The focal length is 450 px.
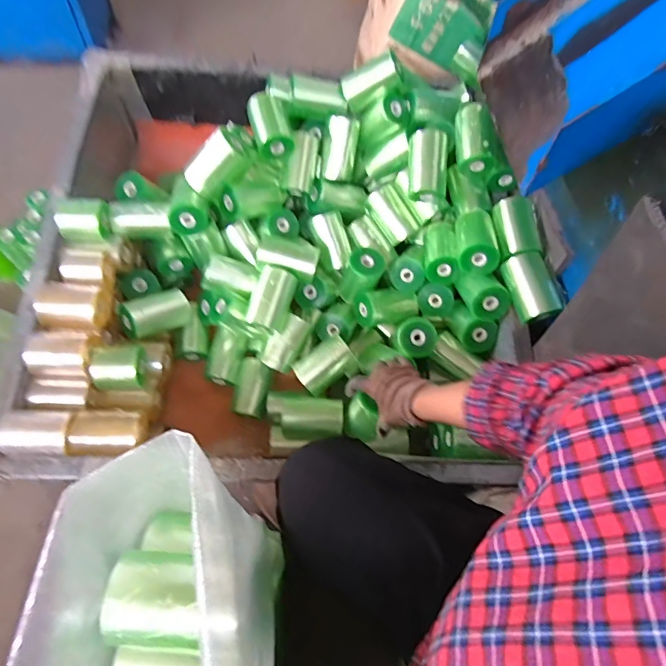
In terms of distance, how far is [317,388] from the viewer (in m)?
0.798

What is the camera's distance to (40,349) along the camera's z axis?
672 mm

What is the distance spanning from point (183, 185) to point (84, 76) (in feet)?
1.094

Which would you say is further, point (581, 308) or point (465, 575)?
point (581, 308)

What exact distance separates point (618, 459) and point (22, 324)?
777mm

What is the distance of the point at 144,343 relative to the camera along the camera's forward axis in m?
0.781

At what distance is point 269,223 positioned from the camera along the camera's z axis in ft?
2.879

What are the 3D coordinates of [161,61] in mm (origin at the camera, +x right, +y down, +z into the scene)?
(-349, -556, 903)

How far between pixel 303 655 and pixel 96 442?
466mm

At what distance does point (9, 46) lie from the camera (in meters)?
1.347

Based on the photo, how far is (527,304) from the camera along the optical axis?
0.717 m

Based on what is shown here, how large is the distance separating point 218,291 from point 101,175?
365mm

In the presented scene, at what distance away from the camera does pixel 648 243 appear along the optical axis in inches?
19.08

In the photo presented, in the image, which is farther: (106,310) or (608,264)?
(106,310)

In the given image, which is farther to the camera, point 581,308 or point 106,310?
point 106,310

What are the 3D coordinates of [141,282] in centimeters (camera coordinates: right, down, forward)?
(-36.5, -9.7, 84.6)

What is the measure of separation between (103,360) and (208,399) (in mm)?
222

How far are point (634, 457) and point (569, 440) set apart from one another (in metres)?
0.032

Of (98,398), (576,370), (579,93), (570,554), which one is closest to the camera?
(570,554)

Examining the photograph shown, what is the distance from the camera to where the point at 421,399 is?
601 millimetres

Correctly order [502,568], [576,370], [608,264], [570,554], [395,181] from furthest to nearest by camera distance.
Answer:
[395,181] > [608,264] > [576,370] > [502,568] > [570,554]

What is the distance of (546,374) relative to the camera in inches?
14.85

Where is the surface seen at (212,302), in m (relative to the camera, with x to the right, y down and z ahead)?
(-0.230, -0.060, 0.845)
